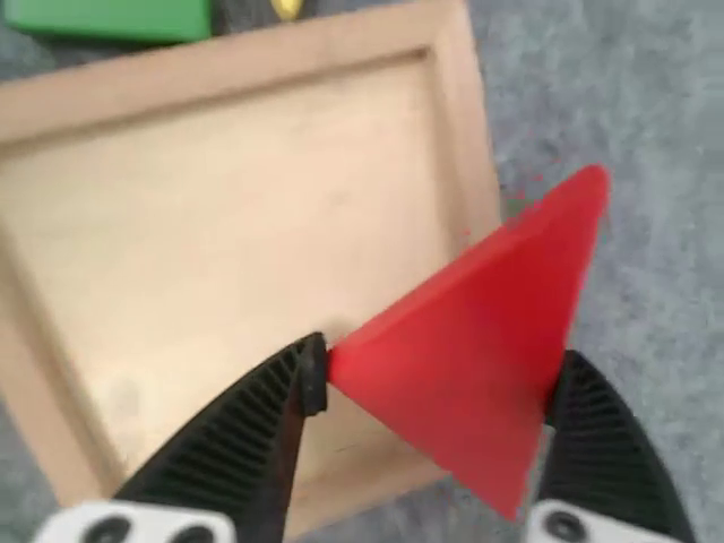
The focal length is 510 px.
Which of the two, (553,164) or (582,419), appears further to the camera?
(553,164)

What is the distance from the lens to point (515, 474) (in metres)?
0.124

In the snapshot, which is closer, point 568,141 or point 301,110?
point 301,110

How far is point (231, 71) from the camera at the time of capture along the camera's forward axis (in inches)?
4.44

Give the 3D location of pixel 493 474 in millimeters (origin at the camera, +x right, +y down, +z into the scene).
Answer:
(29, 49, 123)

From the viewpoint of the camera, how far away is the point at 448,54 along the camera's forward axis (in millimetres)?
123

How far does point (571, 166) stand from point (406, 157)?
0.053m

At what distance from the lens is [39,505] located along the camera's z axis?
5.09 inches

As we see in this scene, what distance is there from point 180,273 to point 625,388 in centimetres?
14.9

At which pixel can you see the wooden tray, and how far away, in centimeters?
(227,70), 11.3 centimeters

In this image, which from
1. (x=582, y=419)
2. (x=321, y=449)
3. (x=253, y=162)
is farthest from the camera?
(x=321, y=449)

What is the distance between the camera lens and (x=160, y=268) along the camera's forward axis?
0.397ft

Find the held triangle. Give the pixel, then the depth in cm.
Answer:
[475, 352], 10.7 cm

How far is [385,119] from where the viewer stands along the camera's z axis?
128 millimetres

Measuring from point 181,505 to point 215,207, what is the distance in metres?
0.067

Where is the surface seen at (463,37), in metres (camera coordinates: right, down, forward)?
(0.022, -0.056, 0.123)

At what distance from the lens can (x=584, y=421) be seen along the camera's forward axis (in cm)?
9.7

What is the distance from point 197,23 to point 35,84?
0.035 metres

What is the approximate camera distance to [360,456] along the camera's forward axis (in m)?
0.149
